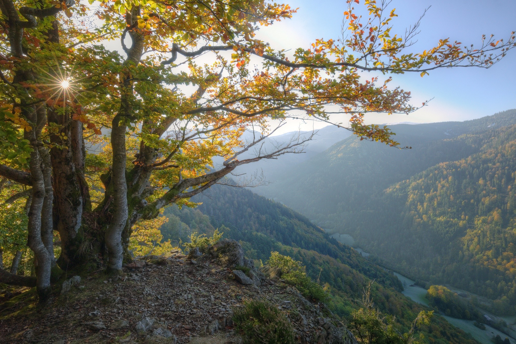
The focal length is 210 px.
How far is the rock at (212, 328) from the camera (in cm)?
463.3
